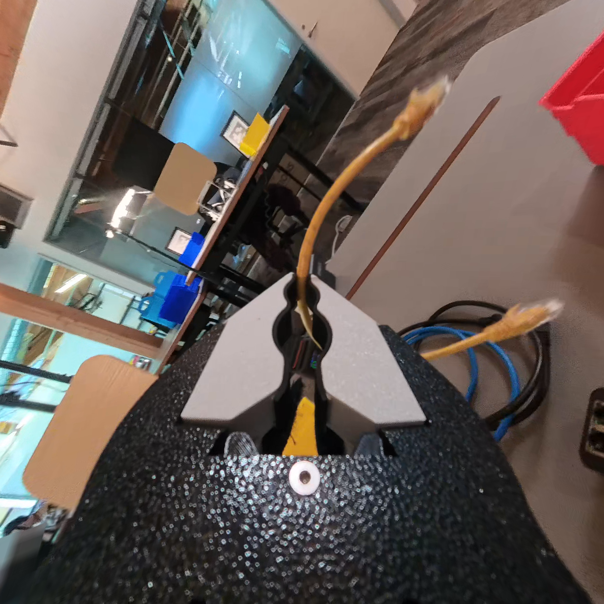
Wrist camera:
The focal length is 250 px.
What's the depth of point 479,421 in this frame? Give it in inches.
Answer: 2.5
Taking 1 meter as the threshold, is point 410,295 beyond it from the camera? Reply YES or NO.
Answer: NO
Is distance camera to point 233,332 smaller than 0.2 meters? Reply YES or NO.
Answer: YES
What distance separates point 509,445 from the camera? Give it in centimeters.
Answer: 23.0
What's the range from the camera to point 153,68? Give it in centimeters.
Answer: 284.2
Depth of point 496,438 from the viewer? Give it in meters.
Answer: 0.224
